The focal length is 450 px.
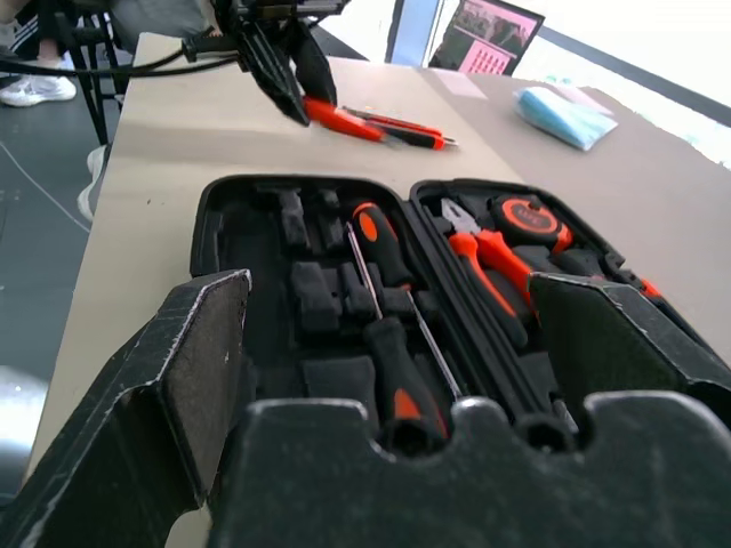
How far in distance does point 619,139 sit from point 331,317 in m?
0.595

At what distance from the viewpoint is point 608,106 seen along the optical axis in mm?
767

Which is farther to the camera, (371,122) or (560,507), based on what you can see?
(371,122)

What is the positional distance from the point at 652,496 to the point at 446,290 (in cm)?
22.4

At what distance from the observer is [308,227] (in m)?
0.313

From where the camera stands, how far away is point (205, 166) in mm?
371

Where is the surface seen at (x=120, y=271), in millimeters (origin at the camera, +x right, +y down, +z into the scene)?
(-144, 1, 268)

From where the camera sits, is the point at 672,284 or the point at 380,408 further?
the point at 672,284

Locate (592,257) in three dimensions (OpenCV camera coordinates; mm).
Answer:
(164, -9, 320)

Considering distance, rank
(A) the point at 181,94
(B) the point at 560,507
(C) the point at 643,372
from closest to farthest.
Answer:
(B) the point at 560,507
(C) the point at 643,372
(A) the point at 181,94

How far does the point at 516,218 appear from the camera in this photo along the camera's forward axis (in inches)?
13.62

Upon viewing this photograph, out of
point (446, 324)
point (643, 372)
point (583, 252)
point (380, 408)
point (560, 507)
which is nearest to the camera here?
point (560, 507)

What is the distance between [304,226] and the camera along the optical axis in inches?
11.71

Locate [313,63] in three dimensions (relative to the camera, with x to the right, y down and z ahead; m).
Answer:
(-0.035, -0.150, 0.327)

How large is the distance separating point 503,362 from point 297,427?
0.662 ft

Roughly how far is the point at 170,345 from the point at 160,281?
0.225m

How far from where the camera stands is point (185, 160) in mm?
373

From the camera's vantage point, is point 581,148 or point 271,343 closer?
point 271,343

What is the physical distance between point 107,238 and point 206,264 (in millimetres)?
91

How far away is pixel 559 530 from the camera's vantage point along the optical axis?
0.039 m

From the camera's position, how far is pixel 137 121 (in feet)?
1.342

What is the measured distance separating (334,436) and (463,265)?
25.3 cm

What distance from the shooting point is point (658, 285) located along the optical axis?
0.373 m
